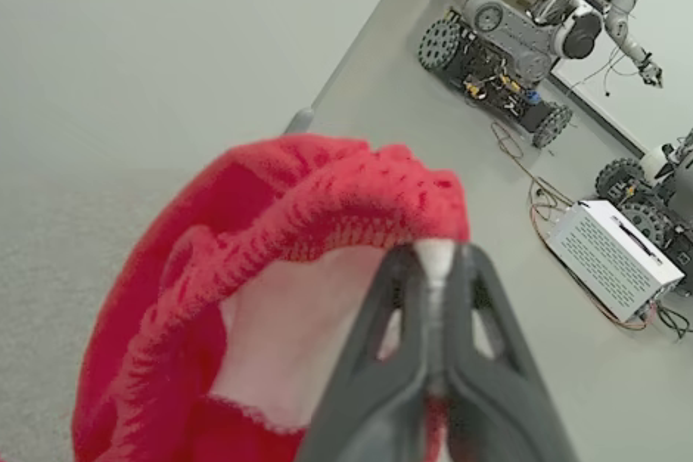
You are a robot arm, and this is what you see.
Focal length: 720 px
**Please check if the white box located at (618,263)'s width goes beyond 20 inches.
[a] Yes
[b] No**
b

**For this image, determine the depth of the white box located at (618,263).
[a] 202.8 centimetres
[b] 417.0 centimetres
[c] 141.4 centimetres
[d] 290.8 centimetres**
a

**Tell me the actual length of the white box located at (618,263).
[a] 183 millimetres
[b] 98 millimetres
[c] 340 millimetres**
c

